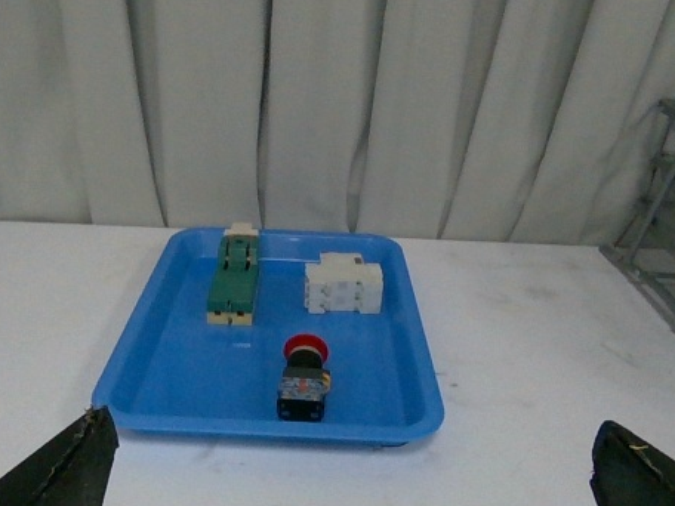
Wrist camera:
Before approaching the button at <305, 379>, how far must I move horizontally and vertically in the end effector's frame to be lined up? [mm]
3 to the right, 221 down
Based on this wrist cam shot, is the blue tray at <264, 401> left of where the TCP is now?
Yes.
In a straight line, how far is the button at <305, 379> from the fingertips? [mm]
362
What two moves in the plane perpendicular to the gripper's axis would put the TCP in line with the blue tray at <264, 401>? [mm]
31 to the left, 254 down
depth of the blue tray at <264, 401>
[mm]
488
